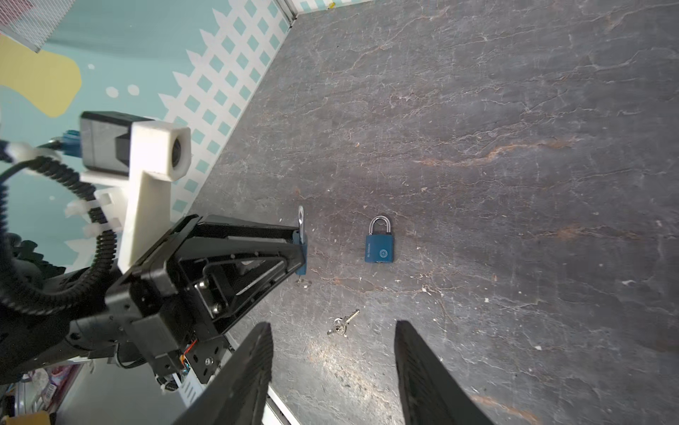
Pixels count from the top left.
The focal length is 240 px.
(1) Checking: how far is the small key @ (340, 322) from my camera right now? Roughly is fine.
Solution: 33 cm.
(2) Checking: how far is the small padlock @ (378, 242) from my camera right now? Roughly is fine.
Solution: 32 cm.
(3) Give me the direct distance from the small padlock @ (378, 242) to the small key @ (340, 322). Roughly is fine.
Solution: 11 cm.
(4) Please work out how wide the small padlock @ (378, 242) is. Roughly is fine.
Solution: 4 cm.
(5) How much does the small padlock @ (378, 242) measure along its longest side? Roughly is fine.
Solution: 7 cm.
